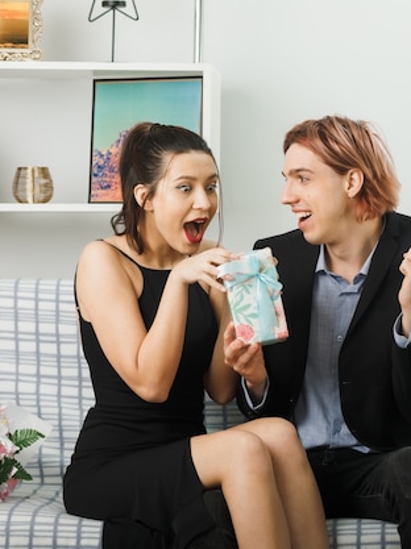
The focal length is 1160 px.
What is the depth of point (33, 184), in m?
3.084
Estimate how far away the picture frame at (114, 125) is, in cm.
307.0
